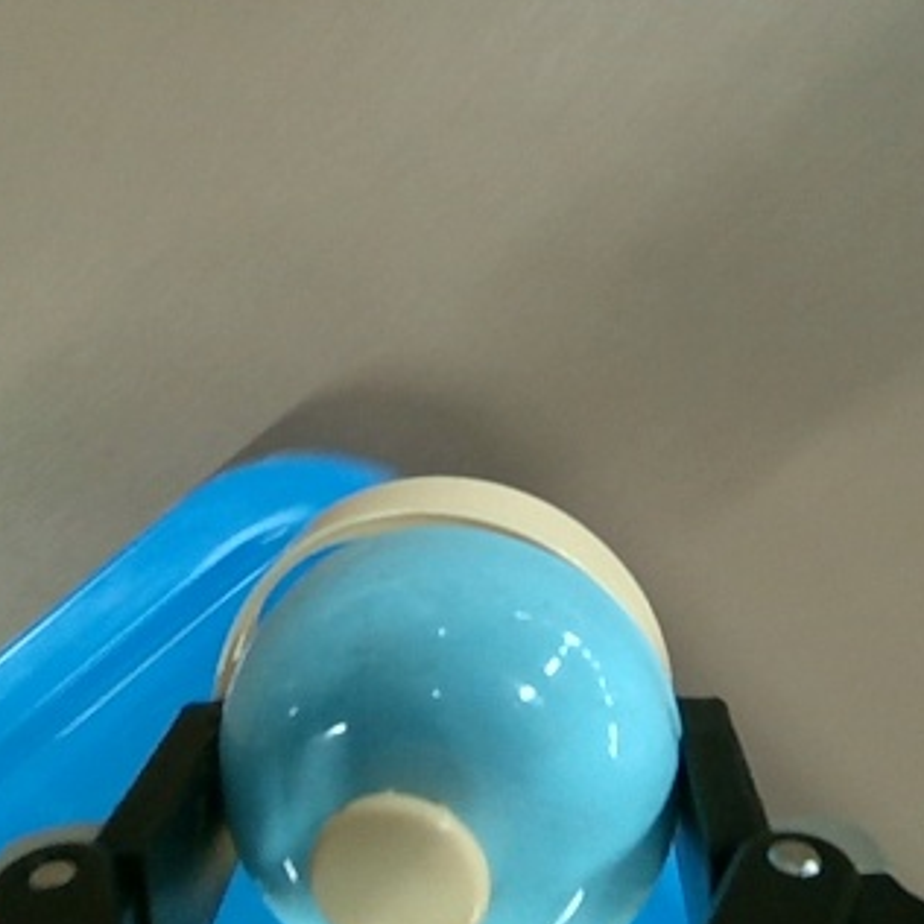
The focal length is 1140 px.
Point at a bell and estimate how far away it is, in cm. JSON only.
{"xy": [440, 779], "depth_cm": 12.0}
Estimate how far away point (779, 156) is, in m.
0.261
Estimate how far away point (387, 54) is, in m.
0.252
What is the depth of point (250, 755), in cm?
12.9
